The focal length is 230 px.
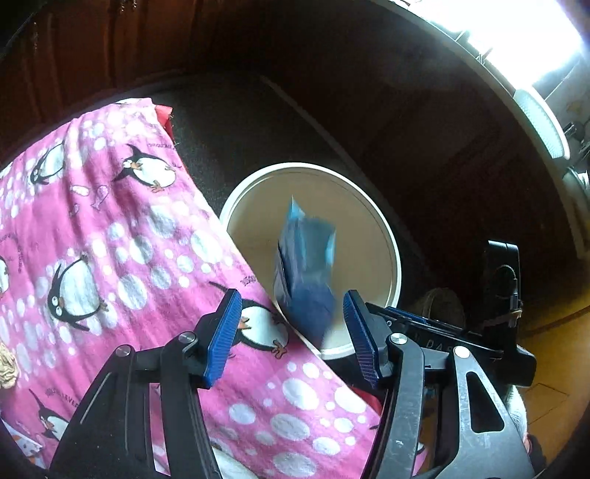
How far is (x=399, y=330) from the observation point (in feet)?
0.549

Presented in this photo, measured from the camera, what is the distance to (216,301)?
0.131 metres

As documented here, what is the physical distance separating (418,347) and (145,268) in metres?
0.150

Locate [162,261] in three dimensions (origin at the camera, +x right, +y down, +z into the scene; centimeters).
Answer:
(-8.2, 1.2, 12.8)

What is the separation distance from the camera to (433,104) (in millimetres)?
588

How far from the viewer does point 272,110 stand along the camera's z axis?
1054 millimetres

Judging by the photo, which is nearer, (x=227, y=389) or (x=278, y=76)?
(x=227, y=389)

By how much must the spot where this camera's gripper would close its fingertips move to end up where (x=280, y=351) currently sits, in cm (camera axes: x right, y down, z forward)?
(-0.7, 3.5, 0.2)

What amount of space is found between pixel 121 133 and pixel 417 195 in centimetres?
97.7

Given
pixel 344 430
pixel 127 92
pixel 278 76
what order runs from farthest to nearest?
pixel 278 76 → pixel 127 92 → pixel 344 430

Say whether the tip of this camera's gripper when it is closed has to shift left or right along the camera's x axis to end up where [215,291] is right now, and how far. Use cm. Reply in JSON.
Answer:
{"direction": "left", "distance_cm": 4.8}

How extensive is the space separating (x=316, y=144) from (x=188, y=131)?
606 millimetres

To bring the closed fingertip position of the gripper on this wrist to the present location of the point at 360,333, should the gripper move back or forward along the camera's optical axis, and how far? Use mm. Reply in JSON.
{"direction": "back", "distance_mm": 44}

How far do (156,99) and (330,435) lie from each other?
1.318 metres

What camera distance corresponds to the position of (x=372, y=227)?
1.159 feet

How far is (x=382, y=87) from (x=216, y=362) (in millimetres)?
990

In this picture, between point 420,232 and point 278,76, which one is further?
point 278,76

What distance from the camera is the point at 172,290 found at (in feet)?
0.403

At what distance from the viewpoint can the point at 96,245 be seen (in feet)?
0.368

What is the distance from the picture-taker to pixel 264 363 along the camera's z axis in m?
0.123

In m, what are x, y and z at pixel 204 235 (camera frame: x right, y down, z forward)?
(-0.060, -0.004, 0.148)

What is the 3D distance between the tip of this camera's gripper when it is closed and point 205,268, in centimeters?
5.8

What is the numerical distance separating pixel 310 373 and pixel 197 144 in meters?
0.936

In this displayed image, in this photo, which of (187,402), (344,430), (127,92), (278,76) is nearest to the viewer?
(187,402)

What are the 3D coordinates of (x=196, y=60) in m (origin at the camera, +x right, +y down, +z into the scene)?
(-0.494, -0.936, 0.816)

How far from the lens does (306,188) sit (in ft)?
1.145

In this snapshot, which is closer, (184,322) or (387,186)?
(184,322)
